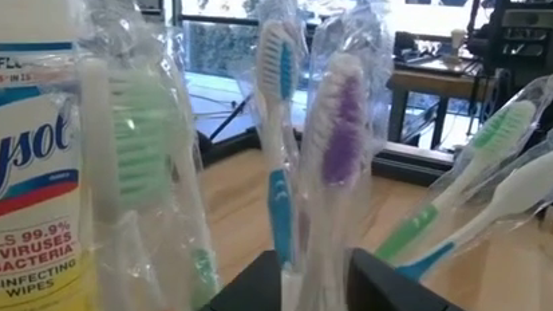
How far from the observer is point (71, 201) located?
0.233m

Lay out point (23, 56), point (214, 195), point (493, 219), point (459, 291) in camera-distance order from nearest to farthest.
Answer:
1. point (493, 219)
2. point (23, 56)
3. point (459, 291)
4. point (214, 195)

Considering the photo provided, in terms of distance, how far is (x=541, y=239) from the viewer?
1.448 feet

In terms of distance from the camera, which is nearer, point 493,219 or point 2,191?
point 493,219

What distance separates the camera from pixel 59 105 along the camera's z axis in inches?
8.53

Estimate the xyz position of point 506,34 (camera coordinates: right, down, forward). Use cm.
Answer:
(13.4, -7.0, 25.5)

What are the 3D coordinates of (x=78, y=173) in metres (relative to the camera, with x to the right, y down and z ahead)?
(-0.107, 0.010, 0.234)

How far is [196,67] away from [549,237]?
5296mm

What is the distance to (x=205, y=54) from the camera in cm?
534.3

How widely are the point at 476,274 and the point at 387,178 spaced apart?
230 millimetres

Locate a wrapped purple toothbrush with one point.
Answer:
(335, 141)

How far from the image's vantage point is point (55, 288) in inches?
9.24

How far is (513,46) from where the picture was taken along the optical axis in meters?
0.257

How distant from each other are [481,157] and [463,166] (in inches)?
0.56

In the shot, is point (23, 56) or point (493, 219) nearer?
point (493, 219)

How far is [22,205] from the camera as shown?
213 millimetres

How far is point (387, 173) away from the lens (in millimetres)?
595

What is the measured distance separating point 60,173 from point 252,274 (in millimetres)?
175
